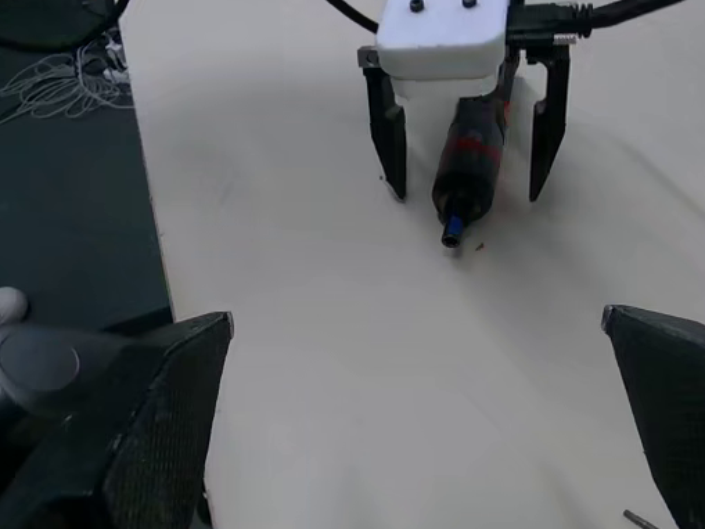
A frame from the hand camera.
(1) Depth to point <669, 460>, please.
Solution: 7.9 centimetres.
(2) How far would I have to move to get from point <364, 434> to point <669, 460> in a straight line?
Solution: 15.9 centimetres.
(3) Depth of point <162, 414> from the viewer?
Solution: 7.0 centimetres.
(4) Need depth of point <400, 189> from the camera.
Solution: 29.6 centimetres.
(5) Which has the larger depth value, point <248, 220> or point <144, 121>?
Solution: Point <144, 121>.
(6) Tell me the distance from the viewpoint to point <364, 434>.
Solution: 22.7 centimetres.
